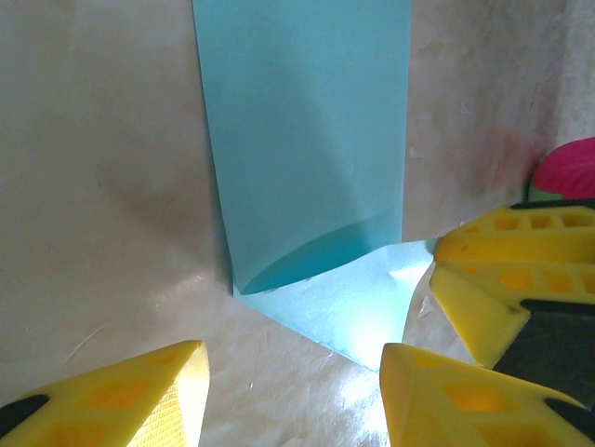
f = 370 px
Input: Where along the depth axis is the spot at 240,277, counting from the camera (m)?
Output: 0.119
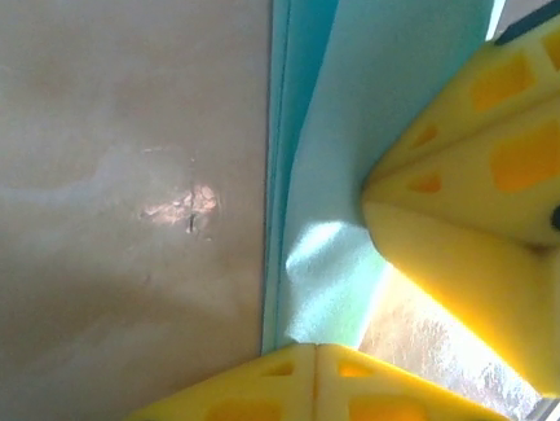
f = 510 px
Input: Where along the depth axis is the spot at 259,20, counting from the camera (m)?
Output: 0.072
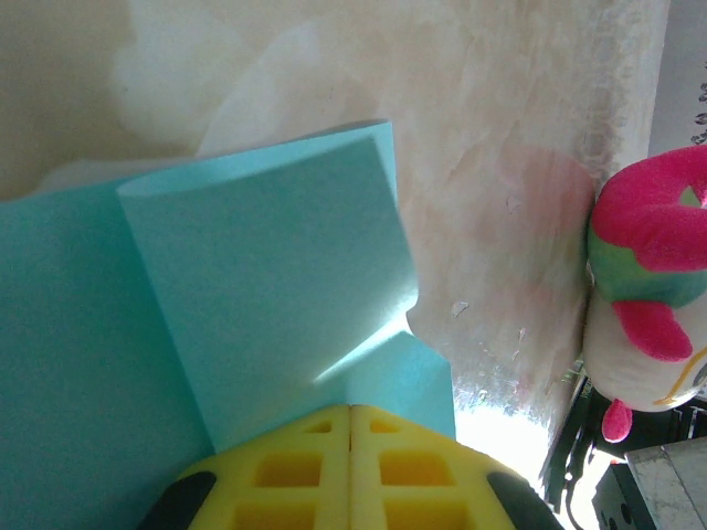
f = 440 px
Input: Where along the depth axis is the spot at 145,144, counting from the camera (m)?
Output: 0.056
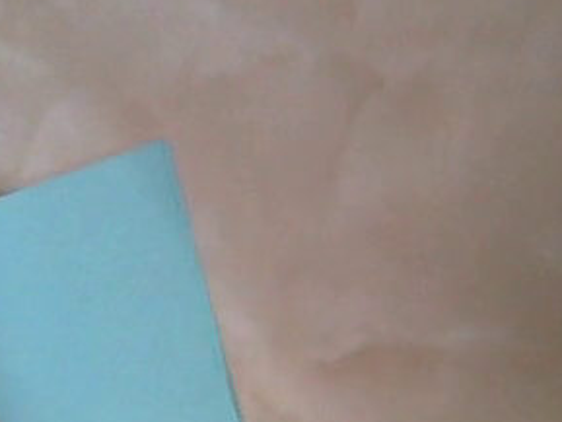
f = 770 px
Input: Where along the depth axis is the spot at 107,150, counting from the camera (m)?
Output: 0.126
